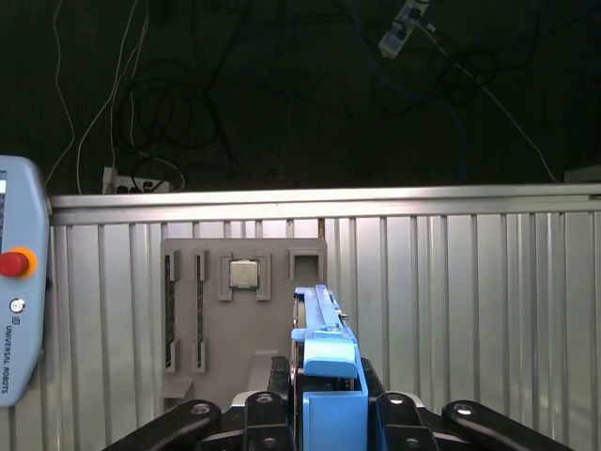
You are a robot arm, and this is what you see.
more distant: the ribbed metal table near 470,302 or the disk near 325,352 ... The ribbed metal table
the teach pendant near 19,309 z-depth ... 16.8 in
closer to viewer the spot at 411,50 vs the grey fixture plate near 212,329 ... The grey fixture plate near 212,329
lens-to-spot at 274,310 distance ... 18.2 in
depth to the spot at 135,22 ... 50.2 in
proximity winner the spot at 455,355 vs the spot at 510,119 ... The spot at 455,355
